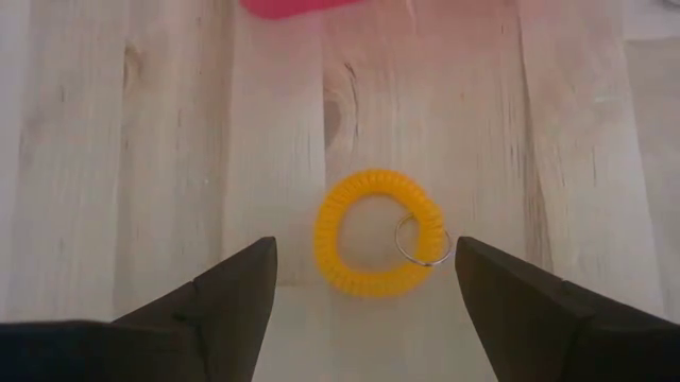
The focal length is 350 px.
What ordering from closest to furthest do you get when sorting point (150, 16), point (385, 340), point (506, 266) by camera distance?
point (506, 266) < point (385, 340) < point (150, 16)

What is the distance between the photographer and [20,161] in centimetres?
15.5

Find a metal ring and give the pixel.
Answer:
(422, 243)

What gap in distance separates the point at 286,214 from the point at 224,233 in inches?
1.10

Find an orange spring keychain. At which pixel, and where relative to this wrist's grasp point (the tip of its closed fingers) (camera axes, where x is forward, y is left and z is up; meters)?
(371,230), offset (0.037, -0.004, 0.003)

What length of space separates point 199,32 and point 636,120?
0.204 metres

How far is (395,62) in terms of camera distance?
158 mm

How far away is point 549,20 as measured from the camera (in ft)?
0.523

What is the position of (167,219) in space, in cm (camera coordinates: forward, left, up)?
(15.0, 7.4, -1.1)

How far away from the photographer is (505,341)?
0.081 m

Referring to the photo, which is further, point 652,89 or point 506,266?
point 652,89

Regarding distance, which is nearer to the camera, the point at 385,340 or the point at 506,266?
the point at 506,266

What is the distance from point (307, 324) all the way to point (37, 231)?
0.126 metres

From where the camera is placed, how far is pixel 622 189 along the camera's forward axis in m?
0.149

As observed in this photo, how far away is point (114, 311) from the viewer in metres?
0.145

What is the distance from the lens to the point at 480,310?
0.091 meters

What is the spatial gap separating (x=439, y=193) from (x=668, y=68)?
12.1cm

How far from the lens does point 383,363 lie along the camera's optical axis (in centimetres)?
14.0

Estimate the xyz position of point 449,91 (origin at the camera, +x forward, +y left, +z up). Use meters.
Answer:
(0.155, -0.051, 0.046)
